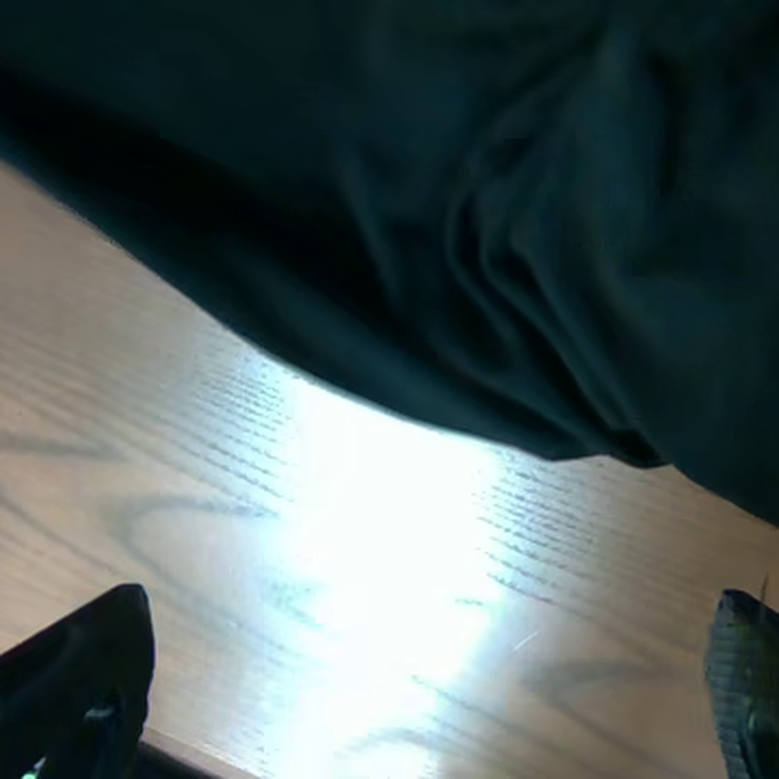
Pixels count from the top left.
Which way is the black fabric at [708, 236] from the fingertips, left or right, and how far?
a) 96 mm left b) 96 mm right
b
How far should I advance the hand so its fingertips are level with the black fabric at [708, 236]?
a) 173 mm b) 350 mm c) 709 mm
a
